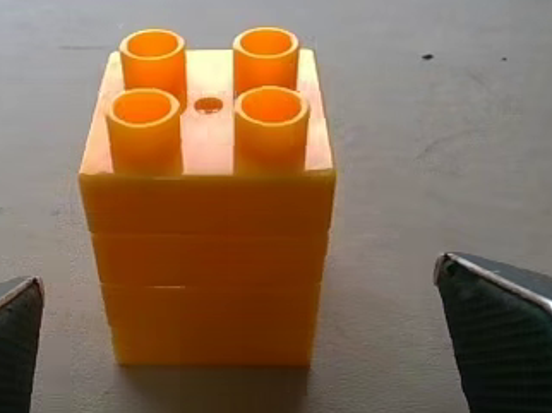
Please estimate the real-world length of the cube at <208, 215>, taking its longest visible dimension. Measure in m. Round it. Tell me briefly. In real life, the cube at <208, 215> is about 0.05 meters long.
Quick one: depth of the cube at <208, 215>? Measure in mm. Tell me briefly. The z-distance from the camera to the cube at <208, 215> is 95 millimeters.
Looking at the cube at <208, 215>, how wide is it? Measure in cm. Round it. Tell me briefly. A grasp on the cube at <208, 215> requires a jaw opening of about 3 centimeters.
